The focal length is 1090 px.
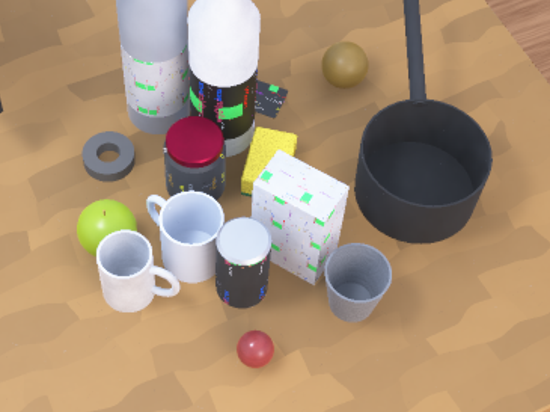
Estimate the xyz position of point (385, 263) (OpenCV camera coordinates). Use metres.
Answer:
(0.134, 0.070, 1.337)

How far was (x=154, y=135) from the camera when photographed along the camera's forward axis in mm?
1513

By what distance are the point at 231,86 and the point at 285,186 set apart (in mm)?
164

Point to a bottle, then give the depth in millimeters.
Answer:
(154,41), 1348 millimeters

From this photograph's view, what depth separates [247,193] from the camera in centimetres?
146.3

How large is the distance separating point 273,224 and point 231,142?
0.183 meters

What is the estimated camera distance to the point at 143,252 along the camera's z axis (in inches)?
53.24

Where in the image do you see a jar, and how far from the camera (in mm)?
(195, 157), 1364 mm

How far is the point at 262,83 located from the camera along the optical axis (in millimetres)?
1569

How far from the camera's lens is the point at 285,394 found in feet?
4.332

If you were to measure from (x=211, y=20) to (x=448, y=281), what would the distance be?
0.453 m

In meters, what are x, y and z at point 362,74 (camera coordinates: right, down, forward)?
(0.123, -0.184, 1.536)

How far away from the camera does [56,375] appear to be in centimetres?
131.9

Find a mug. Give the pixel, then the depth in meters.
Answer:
(187, 227), 1.423 meters

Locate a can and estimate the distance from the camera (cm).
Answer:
[243,261], 127.6 cm

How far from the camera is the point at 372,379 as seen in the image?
1.337 m

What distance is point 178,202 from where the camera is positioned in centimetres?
136.6
